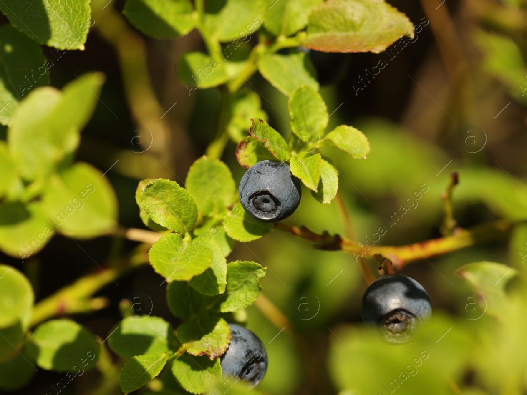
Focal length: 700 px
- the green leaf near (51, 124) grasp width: 0.8 centimeters
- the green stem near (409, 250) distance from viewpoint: 8.7 centimeters
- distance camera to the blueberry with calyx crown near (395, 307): 7.7 centimeters
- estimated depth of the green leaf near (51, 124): 8.3 centimeters
